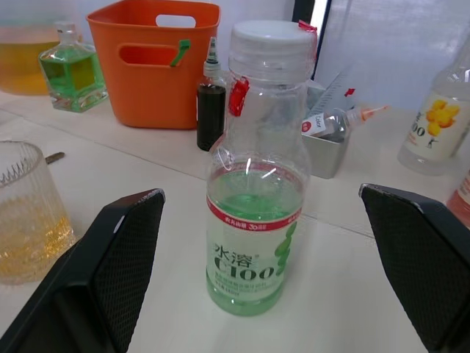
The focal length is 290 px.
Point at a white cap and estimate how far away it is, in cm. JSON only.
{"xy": [269, 51], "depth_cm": 11.6}
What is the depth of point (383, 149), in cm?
43.5
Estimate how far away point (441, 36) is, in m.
0.595
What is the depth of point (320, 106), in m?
0.397
